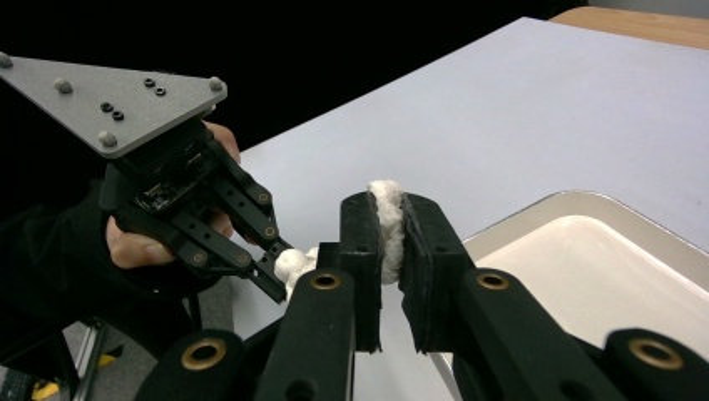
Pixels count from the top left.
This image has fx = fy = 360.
Between pixel (641, 251) and the marshmallow @ (387, 219), the one that comes first in depth is the marshmallow @ (387, 219).
The distance from the camera to pixel (189, 253) minus the distance to pixel (57, 107) comes out to four centimetres.
The image puts pixel (293, 204) at a depth of thirty-eight centimetres.
